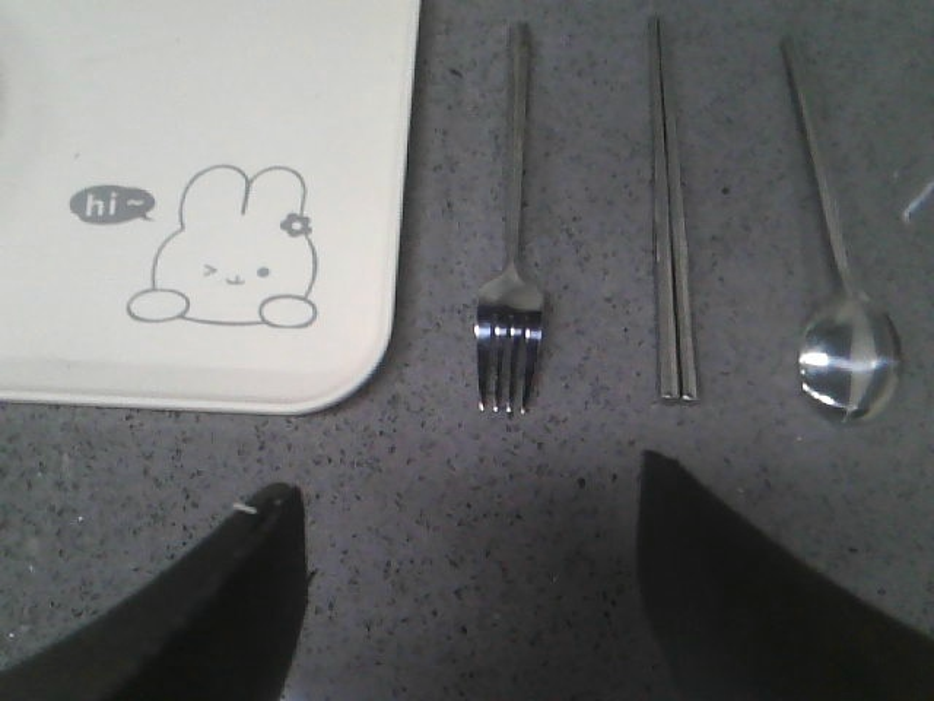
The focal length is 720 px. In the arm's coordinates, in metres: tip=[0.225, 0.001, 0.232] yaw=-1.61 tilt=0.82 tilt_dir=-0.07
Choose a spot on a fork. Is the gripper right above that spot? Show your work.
Fork: pixel (507, 329)
Where the gripper would land: (468, 611)
Gap right in the image ≈ 0.015 m
Gap up in the image ≈ 0.093 m
Image right, in the arm's axes = (cos(yaw), sin(yaw)) = (cos(-1.61), sin(-1.61)) = (-0.039, -0.999)
Image up, in the arm's axes = (-sin(yaw), cos(yaw)) = (0.999, -0.039)
Move = gap right × image right + gap up × image up = 0.015 × (-0.039, -0.999) + 0.093 × (0.999, -0.039) = (0.092, -0.019) m
Goal = tip + move = (0.225, 0.001) + (0.092, -0.019) = (0.317, -0.018) m
Length of the move = √(0.092² + (-0.019)²) = 0.094 m
Lined up (within 0.02 m)? 0.094 ≥ 0.02, so no
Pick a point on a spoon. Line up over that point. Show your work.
Spoon: pixel (851, 349)
Where the gripper would land: (468, 611)
Gap right in the image ≈ 0.141 m
Gap up in the image ≈ 0.088 m
Image right, in the arm's axes = (cos(yaw), sin(yaw)) = (cos(-1.61), sin(-1.61)) = (-0.039, -0.999)
Image up, in the arm's axes = (-sin(yaw), cos(yaw)) = (0.999, -0.039)
Move = gap right × image right + gap up × image up = 0.141 × (-0.039, -0.999) + 0.088 × (0.999, -0.039) = (0.082, -0.144) m
Goal = tip + move = (0.225, 0.001) + (0.082, -0.144) = (0.307, -0.143) m
Length of the move = √(0.082² + (-0.144)²) = 0.166 m
Lined up to begin with (within 0.02 m)? 0.166 ≥ 0.02, so no
